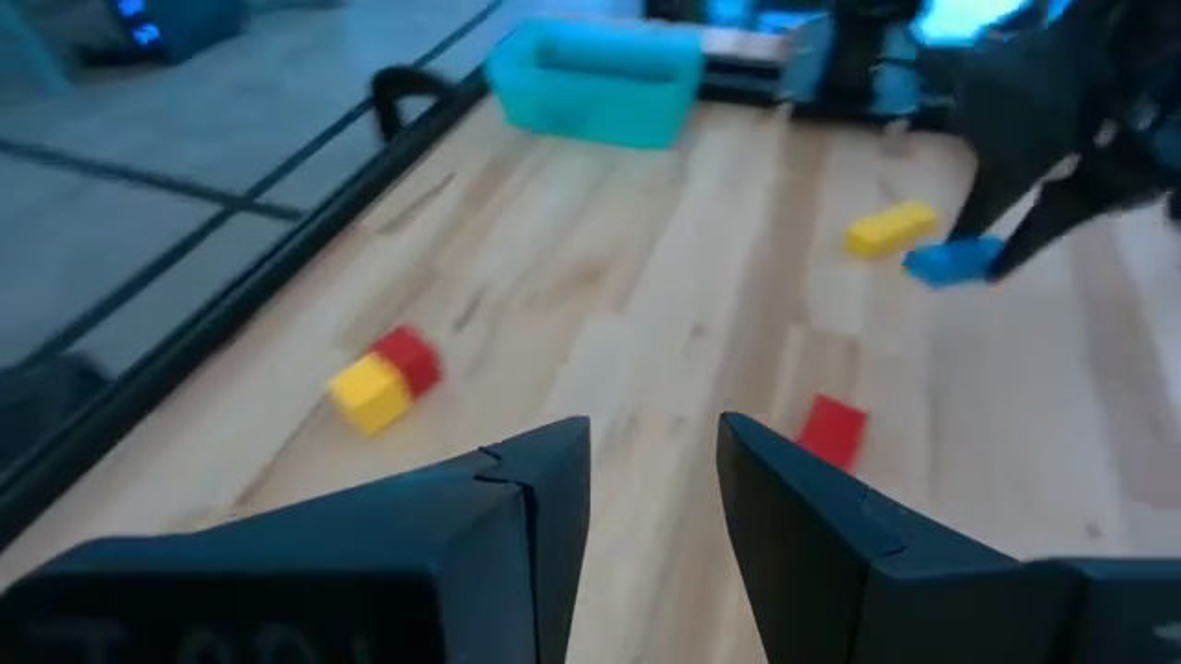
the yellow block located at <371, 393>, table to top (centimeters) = 2.9
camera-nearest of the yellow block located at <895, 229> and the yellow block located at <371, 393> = yellow block located at <371, 393>
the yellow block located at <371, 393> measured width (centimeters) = 3.9
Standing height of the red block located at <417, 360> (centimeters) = 2.9
